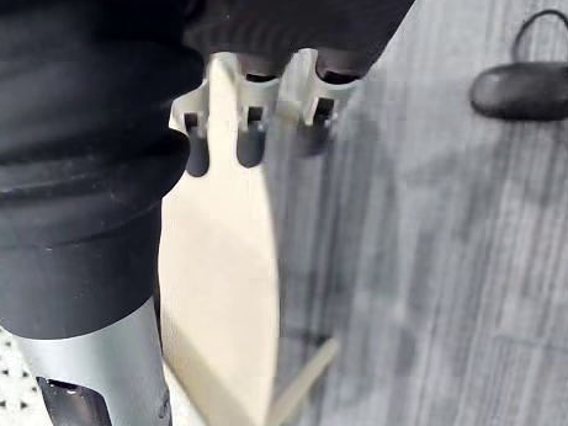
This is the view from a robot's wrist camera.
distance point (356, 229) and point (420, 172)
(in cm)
12.8
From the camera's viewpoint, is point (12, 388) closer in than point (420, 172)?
yes
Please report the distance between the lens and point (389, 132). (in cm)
59.9
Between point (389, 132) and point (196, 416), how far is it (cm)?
48.7
